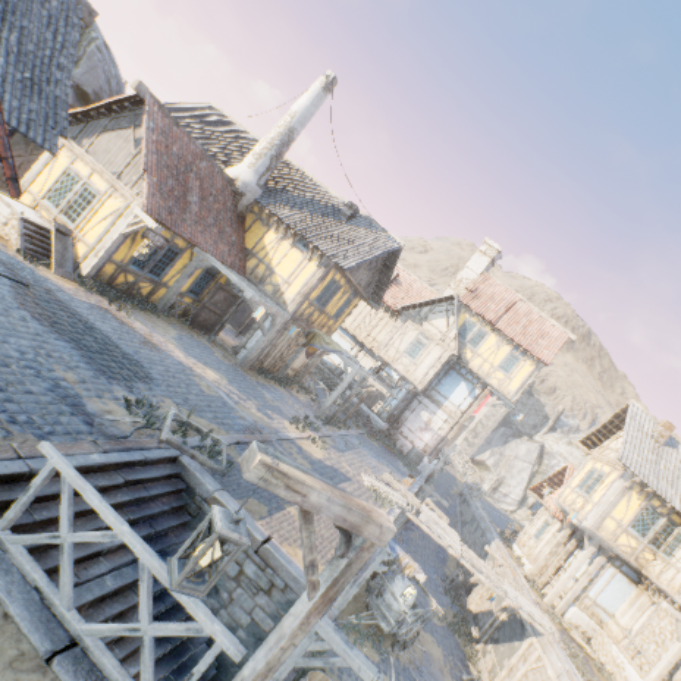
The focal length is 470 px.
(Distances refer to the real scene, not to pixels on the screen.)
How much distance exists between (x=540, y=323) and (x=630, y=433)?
428 inches

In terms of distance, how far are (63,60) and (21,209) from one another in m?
5.22

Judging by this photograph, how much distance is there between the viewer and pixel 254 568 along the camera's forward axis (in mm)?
8926

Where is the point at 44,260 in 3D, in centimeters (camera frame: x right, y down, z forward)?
(-821, -222, 1424)

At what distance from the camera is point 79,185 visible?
15859 mm

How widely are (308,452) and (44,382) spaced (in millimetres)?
8823

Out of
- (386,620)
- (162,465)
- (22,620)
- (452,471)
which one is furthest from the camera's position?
(452,471)

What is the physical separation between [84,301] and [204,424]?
531 centimetres

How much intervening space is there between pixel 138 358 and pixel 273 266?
9103mm

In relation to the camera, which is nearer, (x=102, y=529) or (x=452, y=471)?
(x=102, y=529)

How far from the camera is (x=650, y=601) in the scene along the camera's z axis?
698 inches

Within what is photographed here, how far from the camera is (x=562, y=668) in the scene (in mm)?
14153

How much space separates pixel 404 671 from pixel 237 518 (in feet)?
48.9

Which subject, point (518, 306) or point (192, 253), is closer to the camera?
point (192, 253)

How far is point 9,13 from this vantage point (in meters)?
10.2

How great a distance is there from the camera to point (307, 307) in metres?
21.1

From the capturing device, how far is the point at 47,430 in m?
7.58

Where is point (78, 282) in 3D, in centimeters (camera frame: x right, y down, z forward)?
(-779, -172, 1515)

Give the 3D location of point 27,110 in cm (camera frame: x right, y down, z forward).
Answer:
(-628, -465, 1044)

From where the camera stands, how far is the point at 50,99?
36.1 ft

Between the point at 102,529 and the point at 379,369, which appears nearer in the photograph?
the point at 102,529

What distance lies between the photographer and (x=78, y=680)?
4482mm

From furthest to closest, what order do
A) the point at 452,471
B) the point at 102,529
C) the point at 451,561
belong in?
1. the point at 452,471
2. the point at 451,561
3. the point at 102,529
